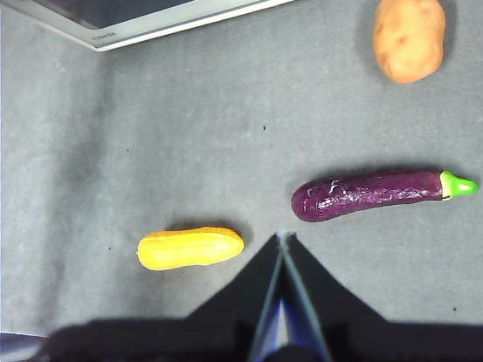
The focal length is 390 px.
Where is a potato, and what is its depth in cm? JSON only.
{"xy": [410, 22], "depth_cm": 35.2}
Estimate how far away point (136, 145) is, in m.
0.547
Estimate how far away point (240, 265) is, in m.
0.452
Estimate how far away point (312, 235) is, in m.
0.419
